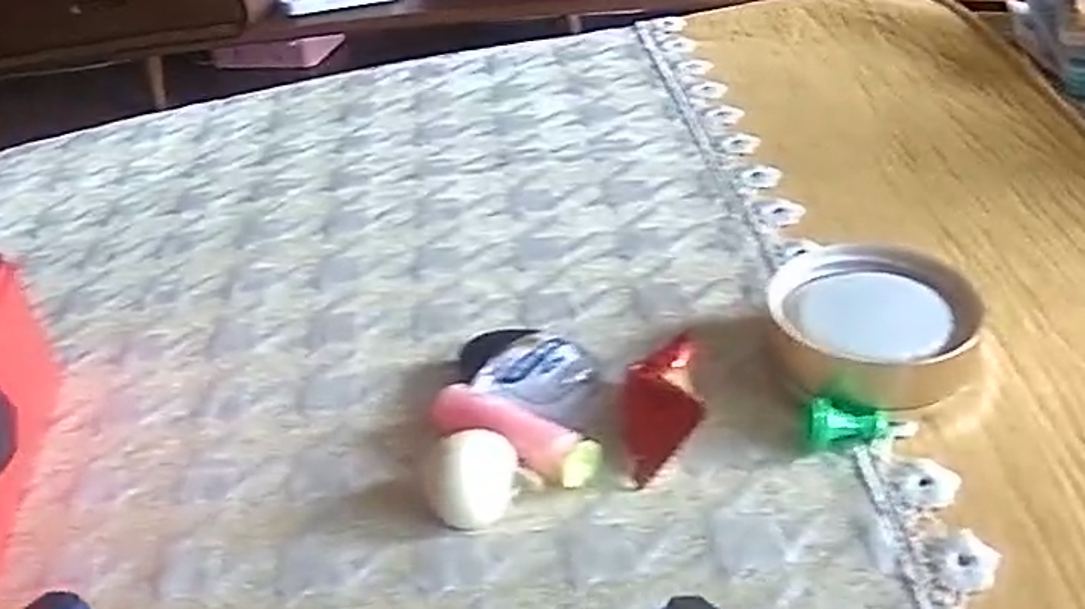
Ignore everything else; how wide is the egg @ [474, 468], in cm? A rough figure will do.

approx. 3 cm

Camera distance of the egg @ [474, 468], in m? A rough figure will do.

approx. 0.34 m

